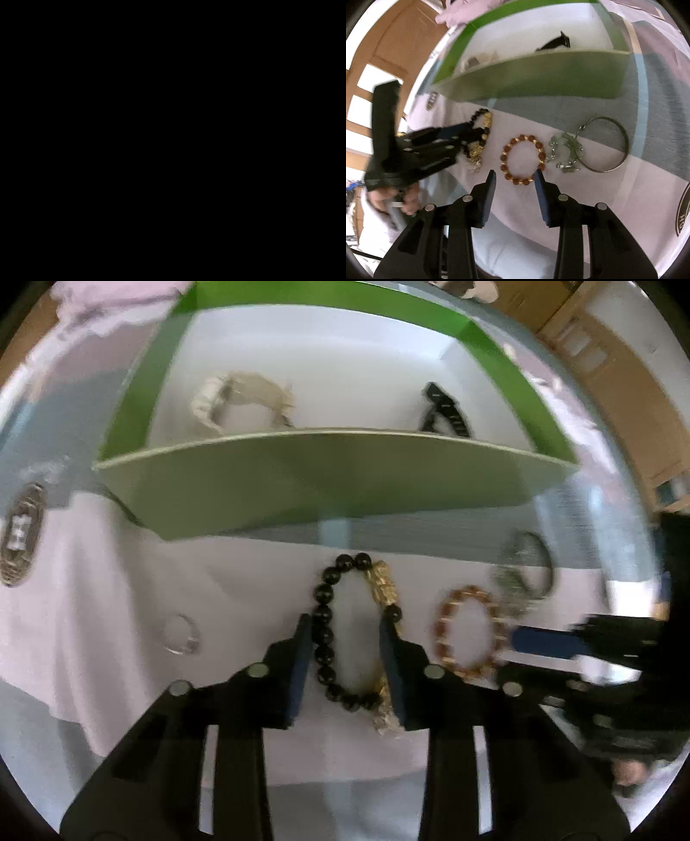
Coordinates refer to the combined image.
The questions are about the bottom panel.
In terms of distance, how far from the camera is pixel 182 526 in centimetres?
10.2

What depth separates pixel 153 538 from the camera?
0.110m

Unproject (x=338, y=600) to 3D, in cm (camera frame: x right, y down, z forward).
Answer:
(-0.3, 2.2, 12.8)

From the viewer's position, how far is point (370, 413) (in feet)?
0.557

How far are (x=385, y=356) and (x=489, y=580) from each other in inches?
8.77

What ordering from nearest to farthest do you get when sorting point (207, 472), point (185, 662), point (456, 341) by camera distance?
point (207, 472), point (185, 662), point (456, 341)

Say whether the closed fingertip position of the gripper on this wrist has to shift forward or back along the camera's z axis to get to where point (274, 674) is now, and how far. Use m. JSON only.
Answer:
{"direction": "back", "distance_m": 0.056}

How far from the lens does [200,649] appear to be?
0.340ft

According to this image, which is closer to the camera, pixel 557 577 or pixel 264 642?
pixel 264 642

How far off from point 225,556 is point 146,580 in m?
0.045

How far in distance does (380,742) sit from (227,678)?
83mm

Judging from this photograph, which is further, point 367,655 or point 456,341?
point 456,341

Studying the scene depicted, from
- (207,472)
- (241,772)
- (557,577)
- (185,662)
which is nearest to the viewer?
(241,772)

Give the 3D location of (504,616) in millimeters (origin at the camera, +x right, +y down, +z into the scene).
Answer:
(106, 41, 152)

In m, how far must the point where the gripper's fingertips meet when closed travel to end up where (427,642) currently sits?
0.046

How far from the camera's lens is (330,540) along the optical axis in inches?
5.34

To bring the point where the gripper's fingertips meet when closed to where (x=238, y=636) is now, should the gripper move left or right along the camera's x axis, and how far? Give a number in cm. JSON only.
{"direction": "left", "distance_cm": 4.9}

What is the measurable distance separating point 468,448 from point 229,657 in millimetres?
135

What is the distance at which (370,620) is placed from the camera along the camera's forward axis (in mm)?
129

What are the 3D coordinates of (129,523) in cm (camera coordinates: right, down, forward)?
(-11.5, -1.7, 10.6)

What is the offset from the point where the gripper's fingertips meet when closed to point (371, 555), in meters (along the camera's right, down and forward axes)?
(0.014, -0.035, 0.009)

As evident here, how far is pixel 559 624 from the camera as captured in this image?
0.167 m

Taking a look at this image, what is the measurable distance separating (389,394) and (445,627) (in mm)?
177

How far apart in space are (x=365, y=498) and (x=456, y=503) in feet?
0.225

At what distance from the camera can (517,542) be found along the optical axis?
175mm

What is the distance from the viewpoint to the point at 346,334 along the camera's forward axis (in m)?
0.189

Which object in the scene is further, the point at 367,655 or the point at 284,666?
the point at 367,655
